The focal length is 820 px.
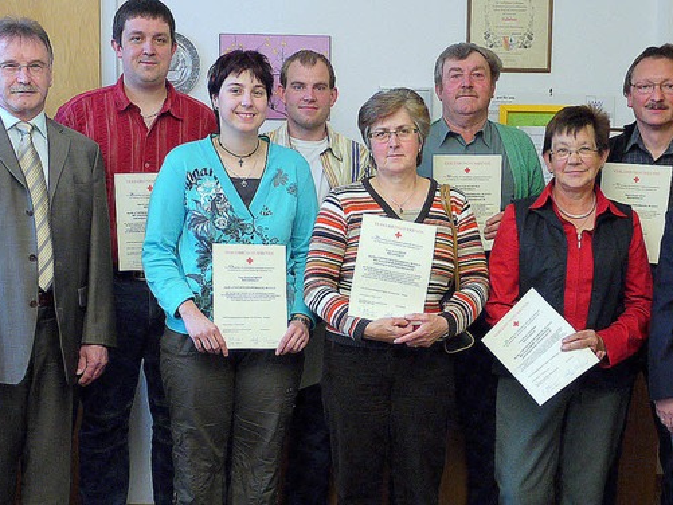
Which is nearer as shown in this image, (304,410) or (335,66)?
(304,410)

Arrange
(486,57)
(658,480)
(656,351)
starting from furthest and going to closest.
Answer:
1. (658,480)
2. (486,57)
3. (656,351)

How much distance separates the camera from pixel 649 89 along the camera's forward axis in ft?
9.35

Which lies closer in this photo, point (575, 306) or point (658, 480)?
point (575, 306)

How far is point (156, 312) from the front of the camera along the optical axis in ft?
9.72

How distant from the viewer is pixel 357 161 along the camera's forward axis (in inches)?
121

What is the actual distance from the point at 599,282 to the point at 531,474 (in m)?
0.64

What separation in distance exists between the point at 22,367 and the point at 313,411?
107 centimetres

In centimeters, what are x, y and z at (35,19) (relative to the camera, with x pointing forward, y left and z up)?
(355, 128, 99)

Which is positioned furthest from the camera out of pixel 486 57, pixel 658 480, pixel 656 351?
pixel 658 480

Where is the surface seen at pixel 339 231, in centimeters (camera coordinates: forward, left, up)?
(246, -1, 6)

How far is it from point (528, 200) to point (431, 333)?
23.0 inches

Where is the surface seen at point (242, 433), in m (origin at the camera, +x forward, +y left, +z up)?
(2.55, 0.29, -0.56)

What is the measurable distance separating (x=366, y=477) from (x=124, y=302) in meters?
1.10

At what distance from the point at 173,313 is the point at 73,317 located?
0.38 meters

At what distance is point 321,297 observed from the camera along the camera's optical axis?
2.41 metres

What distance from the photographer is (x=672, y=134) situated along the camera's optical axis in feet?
9.41

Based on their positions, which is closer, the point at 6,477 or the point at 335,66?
the point at 6,477

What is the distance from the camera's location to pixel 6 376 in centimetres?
248

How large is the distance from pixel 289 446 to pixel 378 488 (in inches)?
29.7

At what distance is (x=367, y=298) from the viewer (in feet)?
7.90

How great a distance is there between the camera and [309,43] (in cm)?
372

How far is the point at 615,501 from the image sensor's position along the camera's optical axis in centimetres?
315
